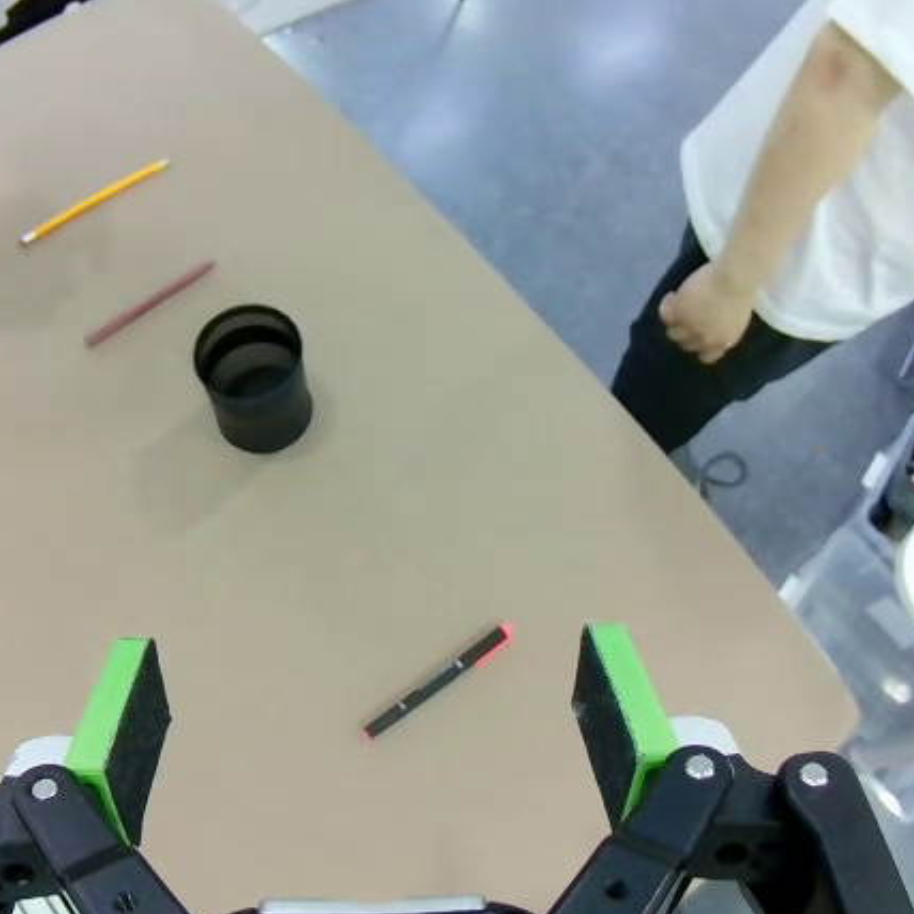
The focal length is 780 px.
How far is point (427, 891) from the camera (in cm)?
49.3
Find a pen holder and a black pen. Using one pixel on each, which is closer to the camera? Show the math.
Pen holder: at (251, 369), depth ≈ 62.1 cm
Black pen: at (501, 634), depth ≈ 56.3 cm
Comparison: 56.3 < 62.1
Closer: black pen
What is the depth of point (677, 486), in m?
0.615
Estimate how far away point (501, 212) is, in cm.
192.4
